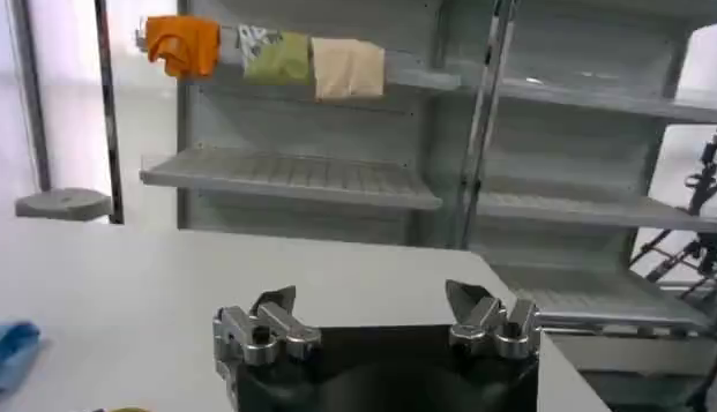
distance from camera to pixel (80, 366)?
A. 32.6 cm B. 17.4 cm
A
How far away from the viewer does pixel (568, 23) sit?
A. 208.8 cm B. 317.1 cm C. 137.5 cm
C
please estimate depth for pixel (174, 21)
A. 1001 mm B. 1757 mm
A
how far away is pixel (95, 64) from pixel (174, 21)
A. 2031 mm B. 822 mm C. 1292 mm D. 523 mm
B
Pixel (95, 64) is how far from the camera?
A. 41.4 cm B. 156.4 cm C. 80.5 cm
B
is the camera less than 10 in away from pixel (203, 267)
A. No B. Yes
A
